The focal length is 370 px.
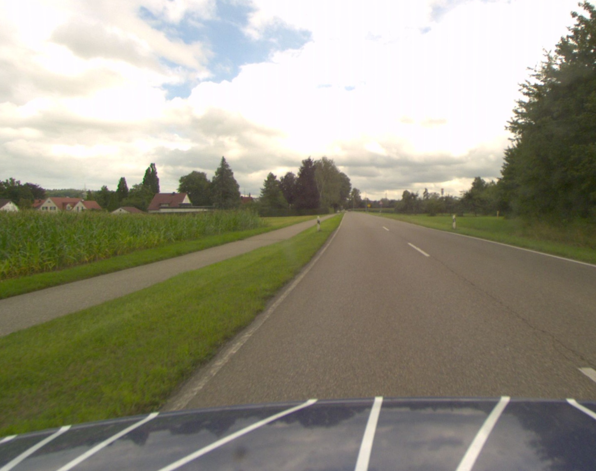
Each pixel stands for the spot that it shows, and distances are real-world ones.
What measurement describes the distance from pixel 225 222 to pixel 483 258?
19199 millimetres

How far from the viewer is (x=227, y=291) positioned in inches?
339

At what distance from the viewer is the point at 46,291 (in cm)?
1040

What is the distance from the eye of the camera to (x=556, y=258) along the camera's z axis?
920 centimetres

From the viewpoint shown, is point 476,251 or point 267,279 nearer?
point 267,279

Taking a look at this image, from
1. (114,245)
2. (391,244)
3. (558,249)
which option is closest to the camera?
(558,249)

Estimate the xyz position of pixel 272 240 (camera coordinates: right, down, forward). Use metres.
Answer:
(-1.17, 0.25, 22.75)

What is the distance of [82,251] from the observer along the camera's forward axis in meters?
13.8

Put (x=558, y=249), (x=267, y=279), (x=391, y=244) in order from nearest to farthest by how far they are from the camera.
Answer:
(x=267, y=279) < (x=558, y=249) < (x=391, y=244)

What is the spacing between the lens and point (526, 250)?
1116cm

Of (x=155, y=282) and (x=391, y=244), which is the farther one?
(x=391, y=244)

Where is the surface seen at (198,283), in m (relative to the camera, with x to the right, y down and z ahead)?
(-2.28, 1.14, 10.14)

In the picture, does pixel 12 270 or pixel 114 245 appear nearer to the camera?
pixel 12 270

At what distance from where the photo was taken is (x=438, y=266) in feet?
30.6

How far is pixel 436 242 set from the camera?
48.4ft

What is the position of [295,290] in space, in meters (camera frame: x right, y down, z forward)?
(0.06, 1.11, 7.99)

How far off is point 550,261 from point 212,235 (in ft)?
63.9

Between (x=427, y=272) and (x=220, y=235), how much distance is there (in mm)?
18301

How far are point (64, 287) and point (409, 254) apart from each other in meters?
9.35

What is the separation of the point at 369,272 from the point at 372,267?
0.71m

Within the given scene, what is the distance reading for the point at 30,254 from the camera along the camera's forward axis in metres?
11.8

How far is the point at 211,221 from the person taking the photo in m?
28.2

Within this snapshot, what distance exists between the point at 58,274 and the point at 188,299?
6.58 meters
